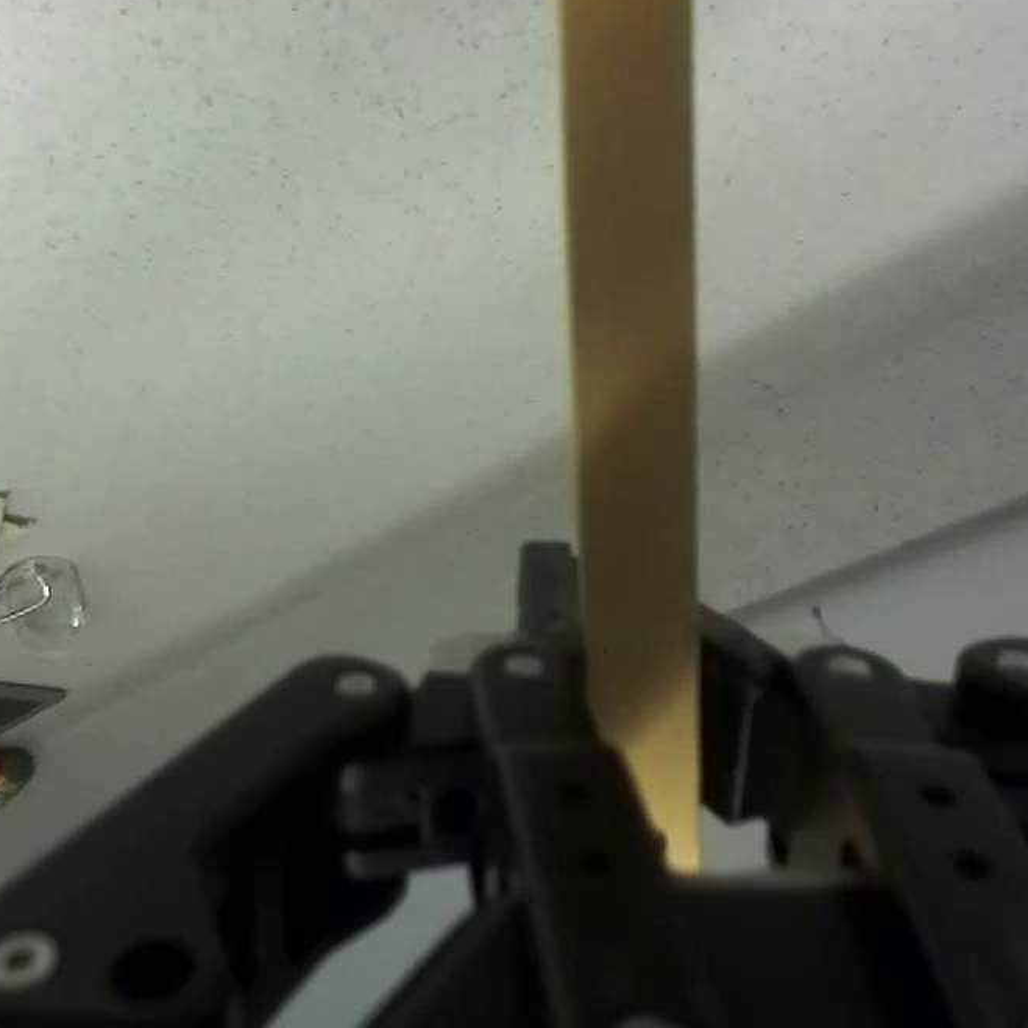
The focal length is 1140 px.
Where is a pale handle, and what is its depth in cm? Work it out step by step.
Pixel: (632, 219)
Endpoints: (571, 389), (696, 388)
Size in the image = √((696 − 571)² + (389 − 388)²) = 125 px
True size ≈ 1.2 cm
Distance from the camera = focal length × true size ÷ size in the image = 1140 × 1.2 ÷ 125 = 10.9 cm
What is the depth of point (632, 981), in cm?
7.5
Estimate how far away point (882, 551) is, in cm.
47.6
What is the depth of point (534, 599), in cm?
14.7
